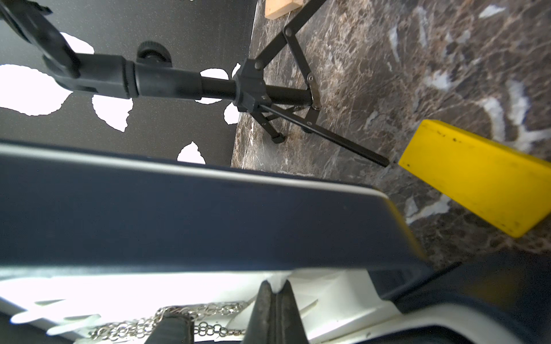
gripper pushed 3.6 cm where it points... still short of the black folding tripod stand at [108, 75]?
yep

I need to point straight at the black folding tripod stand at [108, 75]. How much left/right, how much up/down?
left by 9.5 cm, up by 8.7 cm

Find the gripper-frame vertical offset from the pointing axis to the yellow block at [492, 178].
up by 4.8 cm

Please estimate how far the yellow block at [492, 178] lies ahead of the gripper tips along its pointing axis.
roughly 1.7 cm

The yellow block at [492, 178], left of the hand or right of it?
right

